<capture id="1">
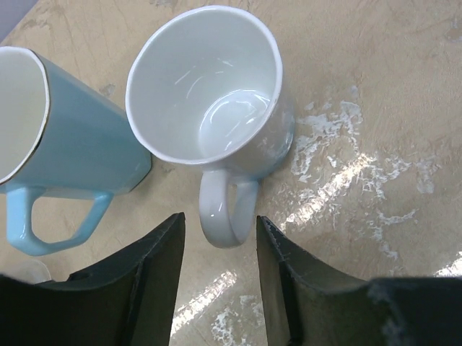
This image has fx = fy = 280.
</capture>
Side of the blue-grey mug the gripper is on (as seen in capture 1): right
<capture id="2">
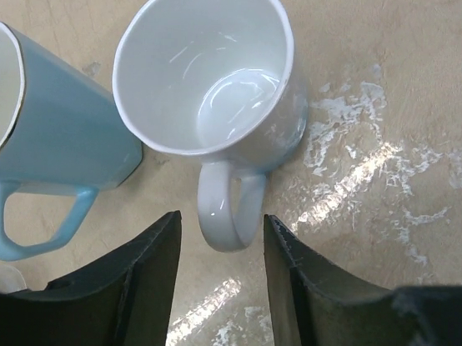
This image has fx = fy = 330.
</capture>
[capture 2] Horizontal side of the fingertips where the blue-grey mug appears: left
